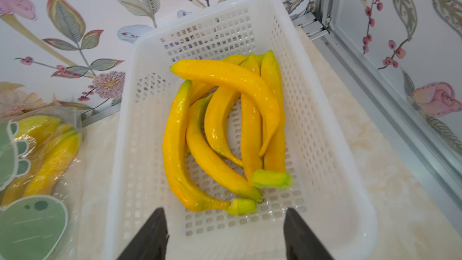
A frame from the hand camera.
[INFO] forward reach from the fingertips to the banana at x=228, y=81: 22.4 cm
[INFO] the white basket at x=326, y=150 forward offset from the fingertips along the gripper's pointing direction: 11.9 cm
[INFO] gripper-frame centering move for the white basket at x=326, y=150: 10.2 cm to the right, 5.5 cm down
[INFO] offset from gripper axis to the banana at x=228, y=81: 0.3 cm to the left, 2.3 cm down
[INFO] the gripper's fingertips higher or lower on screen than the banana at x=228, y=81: lower
